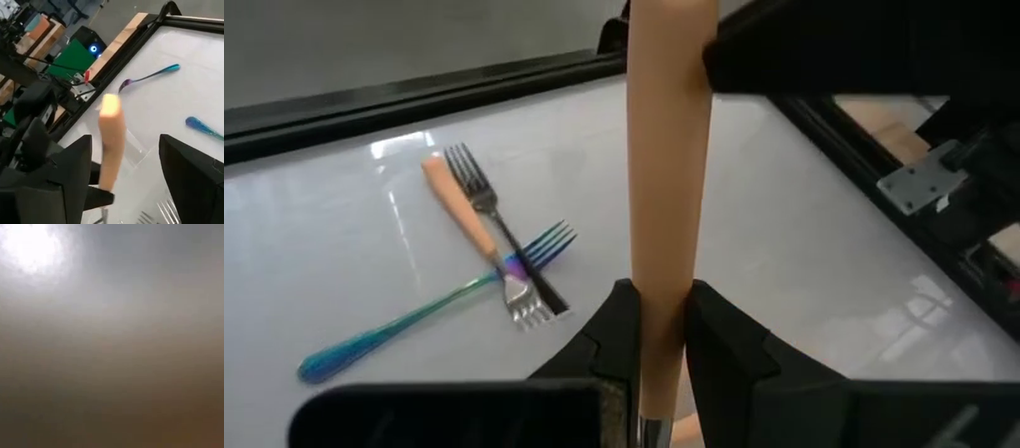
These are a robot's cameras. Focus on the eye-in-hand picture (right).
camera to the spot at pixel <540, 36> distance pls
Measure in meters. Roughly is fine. roughly 1.95 meters
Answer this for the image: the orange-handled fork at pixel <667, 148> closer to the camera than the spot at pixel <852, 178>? yes
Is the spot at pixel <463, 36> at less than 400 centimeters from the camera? yes
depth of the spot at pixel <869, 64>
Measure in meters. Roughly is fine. roughly 0.07 meters
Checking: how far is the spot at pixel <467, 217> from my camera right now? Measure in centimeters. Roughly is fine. roughly 34 centimeters
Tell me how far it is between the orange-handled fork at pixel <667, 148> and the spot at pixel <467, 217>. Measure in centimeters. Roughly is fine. roughly 29 centimeters
